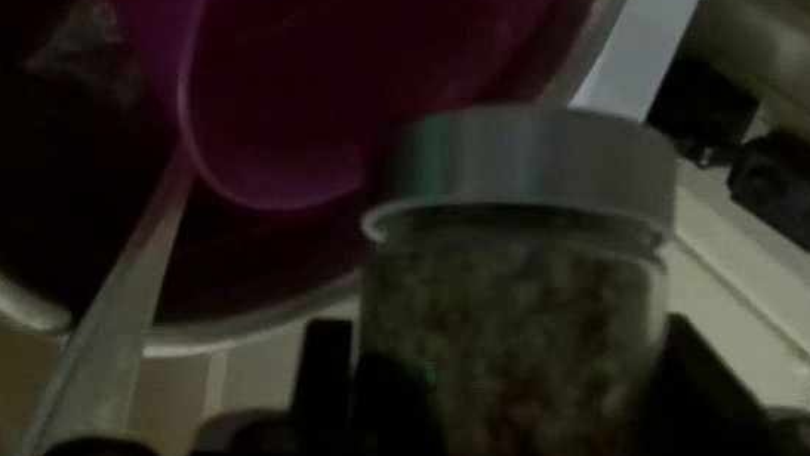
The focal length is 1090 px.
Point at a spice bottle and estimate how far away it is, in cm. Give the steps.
Pixel: (516, 224)
Edges: (362, 353), (652, 370)
Apparent size = √((652 - 362)² + (370 - 353)²) = 290 px
Actual size ≈ 3.9 cm
Depth = focal length × actual size / apparent size = 1090 × 3.9 / 290 = 14.7 cm
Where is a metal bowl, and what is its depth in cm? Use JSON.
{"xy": [17, 160], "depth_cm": 23.4}
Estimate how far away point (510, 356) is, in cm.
14.2
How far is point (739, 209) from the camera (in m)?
0.388
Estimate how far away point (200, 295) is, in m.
0.255
